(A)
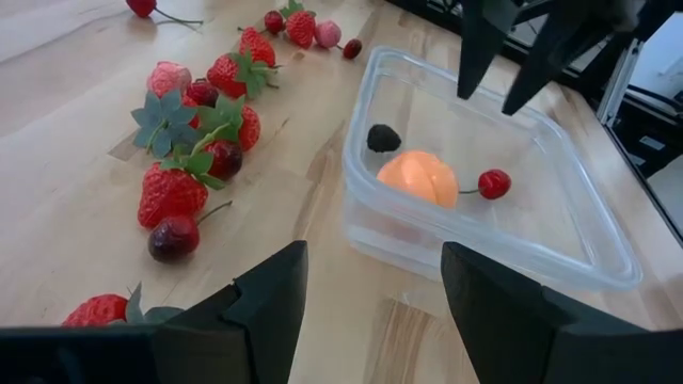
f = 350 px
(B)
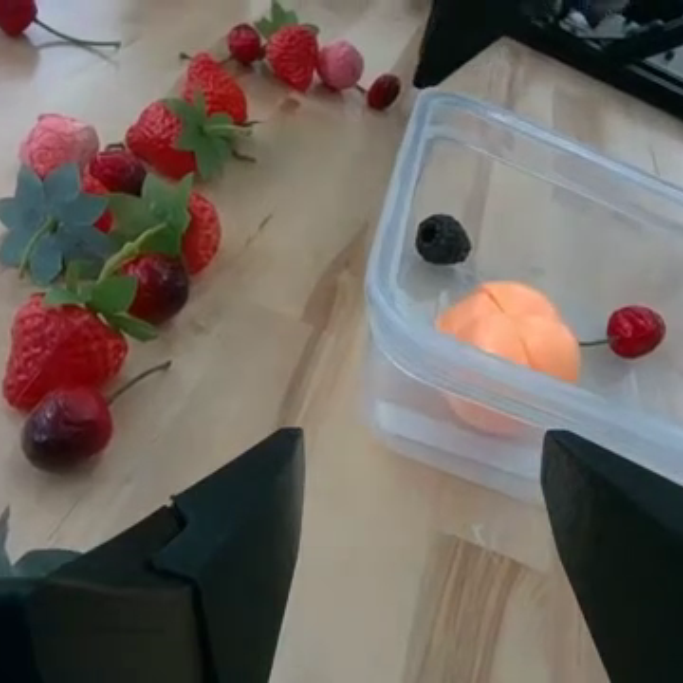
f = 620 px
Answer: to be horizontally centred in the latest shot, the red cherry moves left.
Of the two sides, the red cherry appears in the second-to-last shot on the right.
